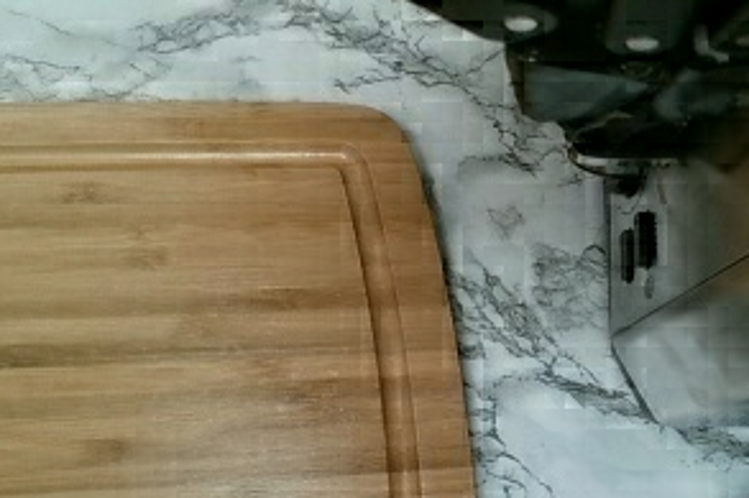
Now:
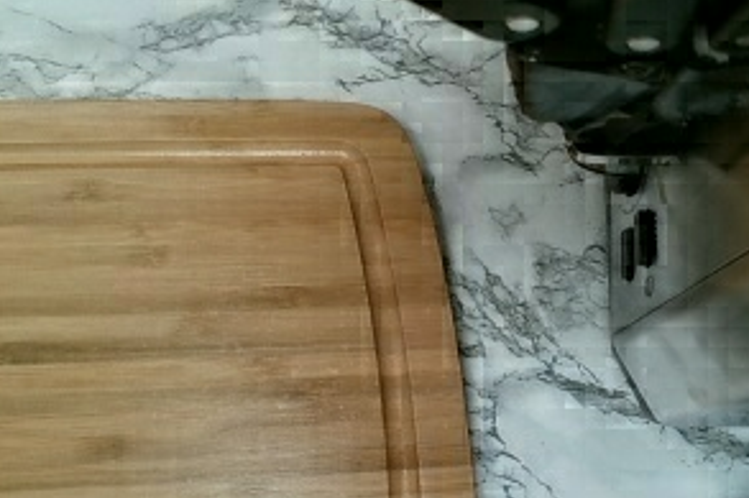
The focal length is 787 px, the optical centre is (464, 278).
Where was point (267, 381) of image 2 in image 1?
[267, 384]
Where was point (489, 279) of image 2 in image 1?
[488, 280]
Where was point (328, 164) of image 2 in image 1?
[327, 166]
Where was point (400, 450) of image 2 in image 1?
[400, 452]
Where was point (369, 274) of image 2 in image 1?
[368, 276]
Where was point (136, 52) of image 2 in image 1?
[134, 53]
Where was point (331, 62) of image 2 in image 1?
[329, 63]
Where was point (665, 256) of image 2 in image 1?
[665, 257]
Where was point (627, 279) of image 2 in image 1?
[627, 280]
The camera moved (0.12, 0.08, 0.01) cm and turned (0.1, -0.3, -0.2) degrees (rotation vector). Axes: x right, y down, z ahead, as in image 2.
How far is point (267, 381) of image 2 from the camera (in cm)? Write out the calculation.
In image 1: (267, 384)
Lens distortion: small
Without the rotation = (267, 384) rotated by (-0.1, 0.3, 0.2) degrees = (271, 385)
Disparity in x = 271 - 267 = 4 px, too small to triangulate
Depth by eye ≈ 24.3 cm
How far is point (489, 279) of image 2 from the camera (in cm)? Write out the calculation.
In image 1: (488, 280)
Lens distortion: small
Without the rotation = (488, 280) rotated by (-0.1, 0.3, 0.2) degrees = (492, 281)
Disparity in x = 492 - 489 = 3 px, too small to triangulate
Depth by eye ≈ 27.7 cm
